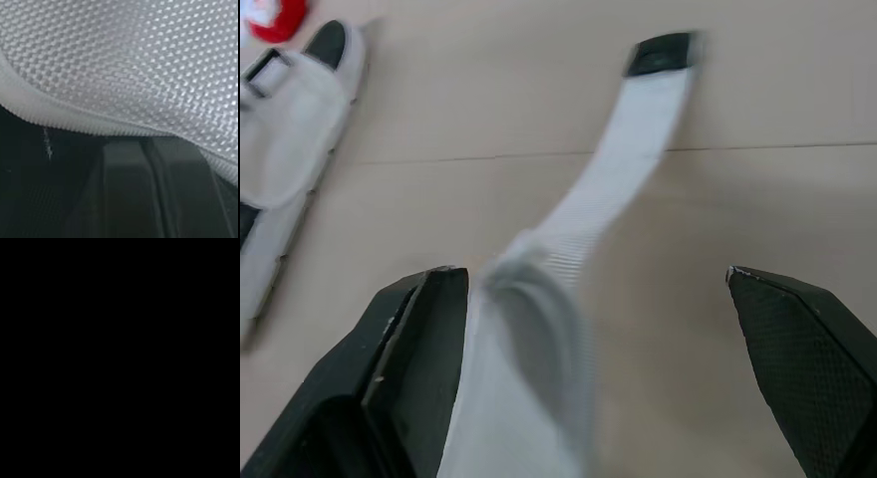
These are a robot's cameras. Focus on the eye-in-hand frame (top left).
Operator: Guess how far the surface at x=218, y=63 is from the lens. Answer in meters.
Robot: 0.10 meters
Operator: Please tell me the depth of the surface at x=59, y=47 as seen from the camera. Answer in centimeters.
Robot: 10 centimeters
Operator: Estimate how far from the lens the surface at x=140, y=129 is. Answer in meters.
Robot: 0.09 meters
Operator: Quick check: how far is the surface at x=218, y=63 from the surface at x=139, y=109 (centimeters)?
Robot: 2 centimeters
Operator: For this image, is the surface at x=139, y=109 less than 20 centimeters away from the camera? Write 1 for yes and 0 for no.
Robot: 1
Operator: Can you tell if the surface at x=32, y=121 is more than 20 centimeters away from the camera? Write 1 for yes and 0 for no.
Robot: 0
